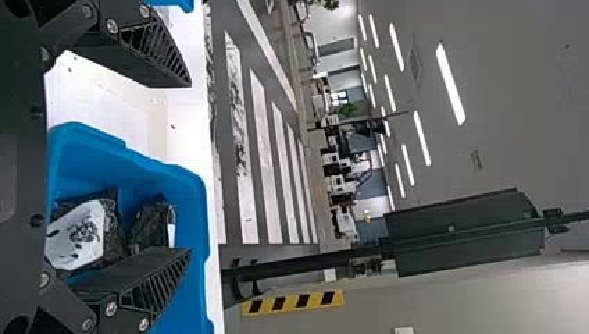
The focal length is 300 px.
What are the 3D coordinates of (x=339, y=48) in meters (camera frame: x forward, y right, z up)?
(8.081, 1.086, 3.155)

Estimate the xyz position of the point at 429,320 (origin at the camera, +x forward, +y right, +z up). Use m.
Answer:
(2.043, 0.893, -1.059)

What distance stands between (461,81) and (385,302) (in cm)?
331.7

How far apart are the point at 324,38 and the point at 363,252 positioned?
7510mm

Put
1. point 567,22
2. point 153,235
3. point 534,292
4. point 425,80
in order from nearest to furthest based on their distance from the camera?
point 153,235 < point 534,292 < point 567,22 < point 425,80

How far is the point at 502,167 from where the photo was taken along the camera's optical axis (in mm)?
3476

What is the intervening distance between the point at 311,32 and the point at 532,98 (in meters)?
6.299

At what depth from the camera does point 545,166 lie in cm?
269.8

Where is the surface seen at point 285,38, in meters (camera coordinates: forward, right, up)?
(7.300, -0.332, 3.087)

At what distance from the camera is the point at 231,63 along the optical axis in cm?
325.5

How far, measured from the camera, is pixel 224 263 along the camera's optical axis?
2.249 meters

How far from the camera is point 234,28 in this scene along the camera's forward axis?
3636mm

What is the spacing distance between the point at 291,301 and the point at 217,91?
1.889m

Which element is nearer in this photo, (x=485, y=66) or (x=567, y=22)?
(x=567, y=22)

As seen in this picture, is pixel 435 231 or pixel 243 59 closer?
pixel 435 231

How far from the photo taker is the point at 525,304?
76.53 inches

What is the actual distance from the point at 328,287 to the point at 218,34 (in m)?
2.631

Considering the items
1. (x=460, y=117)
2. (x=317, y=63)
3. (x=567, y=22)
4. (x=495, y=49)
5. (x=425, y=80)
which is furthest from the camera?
(x=317, y=63)

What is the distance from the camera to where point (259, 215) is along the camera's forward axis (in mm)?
3192

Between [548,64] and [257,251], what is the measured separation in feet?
9.788

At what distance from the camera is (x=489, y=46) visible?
3227 millimetres

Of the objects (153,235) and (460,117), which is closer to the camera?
(153,235)

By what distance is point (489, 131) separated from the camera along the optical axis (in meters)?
3.585
